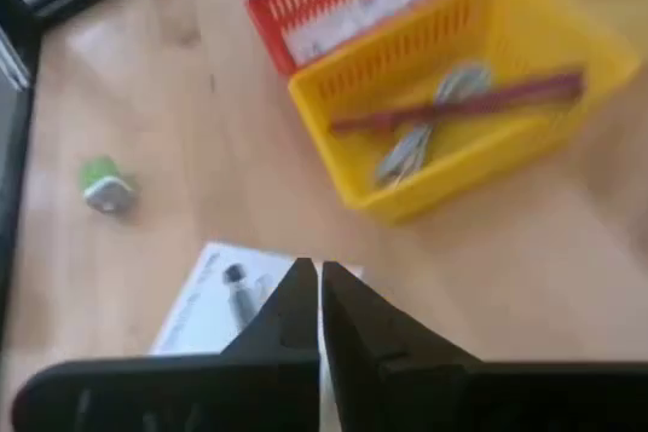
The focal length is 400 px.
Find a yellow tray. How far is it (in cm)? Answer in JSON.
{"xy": [527, 34], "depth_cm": 24.4}
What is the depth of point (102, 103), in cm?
43.2
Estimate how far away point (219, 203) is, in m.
0.308
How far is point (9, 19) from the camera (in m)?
0.528
